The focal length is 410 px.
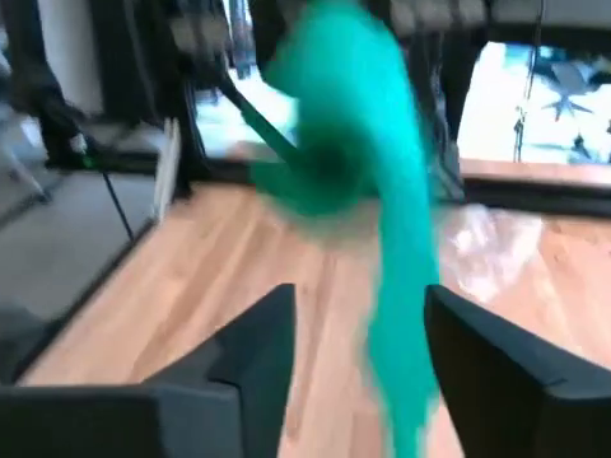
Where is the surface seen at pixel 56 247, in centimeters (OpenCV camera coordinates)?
(-108.8, 8.1, 183.6)

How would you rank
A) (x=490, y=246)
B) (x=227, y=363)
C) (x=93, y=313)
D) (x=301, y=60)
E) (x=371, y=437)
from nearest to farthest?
(x=227, y=363), (x=301, y=60), (x=371, y=437), (x=93, y=313), (x=490, y=246)

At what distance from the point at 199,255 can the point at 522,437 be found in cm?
52.1

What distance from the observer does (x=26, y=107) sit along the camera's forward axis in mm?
682

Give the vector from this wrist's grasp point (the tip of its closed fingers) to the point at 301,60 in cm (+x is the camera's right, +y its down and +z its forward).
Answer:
(-1.7, -8.0, 3.9)

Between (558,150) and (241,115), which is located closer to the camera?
(241,115)

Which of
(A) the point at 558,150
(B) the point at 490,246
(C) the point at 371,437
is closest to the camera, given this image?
(C) the point at 371,437

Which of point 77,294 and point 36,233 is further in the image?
point 36,233

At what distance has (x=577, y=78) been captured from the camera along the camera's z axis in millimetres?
2605

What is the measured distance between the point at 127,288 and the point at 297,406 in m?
0.263

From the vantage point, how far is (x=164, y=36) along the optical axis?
56.7 cm

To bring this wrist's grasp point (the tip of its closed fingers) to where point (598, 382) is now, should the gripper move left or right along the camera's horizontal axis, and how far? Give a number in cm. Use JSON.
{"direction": "right", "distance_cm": 2.7}

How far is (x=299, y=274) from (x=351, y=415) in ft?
0.636

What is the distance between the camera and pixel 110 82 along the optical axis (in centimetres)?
276.5

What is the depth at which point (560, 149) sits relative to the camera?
8.354ft

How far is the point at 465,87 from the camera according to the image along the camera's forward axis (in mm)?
845

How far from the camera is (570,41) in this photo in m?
0.762

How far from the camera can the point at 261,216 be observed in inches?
24.50

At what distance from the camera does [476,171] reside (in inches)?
27.49

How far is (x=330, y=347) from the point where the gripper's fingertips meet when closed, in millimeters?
332

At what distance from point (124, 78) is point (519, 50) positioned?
2.590 m

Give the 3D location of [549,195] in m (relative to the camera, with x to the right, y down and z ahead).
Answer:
(0.385, -0.053, 0.626)

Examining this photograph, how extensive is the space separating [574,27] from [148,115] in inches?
104.49

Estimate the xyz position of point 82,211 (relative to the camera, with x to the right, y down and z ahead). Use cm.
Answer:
(-109.2, -8.4, 205.1)

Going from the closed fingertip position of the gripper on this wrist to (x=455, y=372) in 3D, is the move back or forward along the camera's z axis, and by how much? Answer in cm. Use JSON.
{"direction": "back", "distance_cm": 2.4}

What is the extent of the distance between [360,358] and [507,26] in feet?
2.356

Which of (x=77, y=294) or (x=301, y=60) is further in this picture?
(x=77, y=294)
